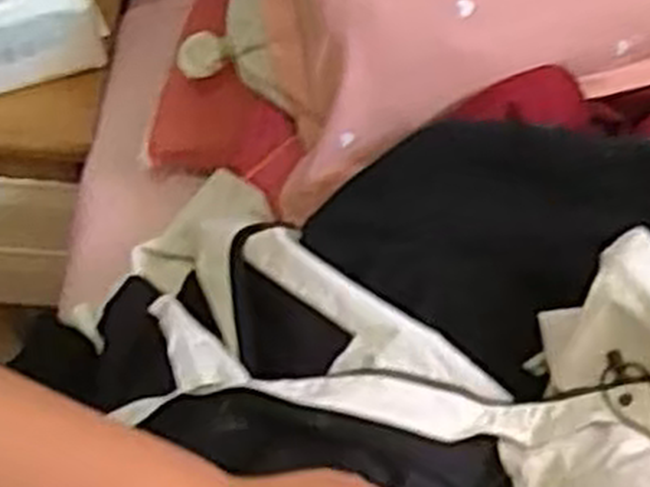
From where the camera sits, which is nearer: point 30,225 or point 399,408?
point 399,408

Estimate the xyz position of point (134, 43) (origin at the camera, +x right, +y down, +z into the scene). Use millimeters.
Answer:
(-219, -230, 1169)

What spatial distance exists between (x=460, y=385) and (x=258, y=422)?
0.456 feet

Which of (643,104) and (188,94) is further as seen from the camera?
(188,94)

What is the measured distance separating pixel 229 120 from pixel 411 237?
30.8 cm

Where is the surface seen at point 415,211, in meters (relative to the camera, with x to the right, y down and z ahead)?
(0.068, -0.025, 0.784)

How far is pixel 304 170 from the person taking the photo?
86.4 centimetres

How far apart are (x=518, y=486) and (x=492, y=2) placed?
0.376 metres

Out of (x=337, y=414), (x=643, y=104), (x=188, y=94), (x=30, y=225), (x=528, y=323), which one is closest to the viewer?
(x=337, y=414)

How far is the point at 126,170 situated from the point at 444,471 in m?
0.593

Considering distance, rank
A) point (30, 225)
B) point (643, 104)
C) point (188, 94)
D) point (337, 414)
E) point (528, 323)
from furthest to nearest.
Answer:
point (30, 225) > point (188, 94) > point (643, 104) > point (528, 323) > point (337, 414)

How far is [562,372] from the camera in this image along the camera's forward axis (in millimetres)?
719

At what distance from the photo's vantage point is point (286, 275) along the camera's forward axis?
30.62 inches

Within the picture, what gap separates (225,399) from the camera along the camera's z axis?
27.72 inches

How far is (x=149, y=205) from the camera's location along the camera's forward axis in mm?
1112

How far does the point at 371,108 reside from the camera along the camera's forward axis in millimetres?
830

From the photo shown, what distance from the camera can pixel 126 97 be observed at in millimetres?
1151

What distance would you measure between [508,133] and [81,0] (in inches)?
21.24

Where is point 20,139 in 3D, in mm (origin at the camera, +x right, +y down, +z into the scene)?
(-340, -117, 1140)

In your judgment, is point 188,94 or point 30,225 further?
point 30,225

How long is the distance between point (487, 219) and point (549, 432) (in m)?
0.173

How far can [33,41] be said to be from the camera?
109.1 cm

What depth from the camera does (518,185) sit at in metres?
0.779
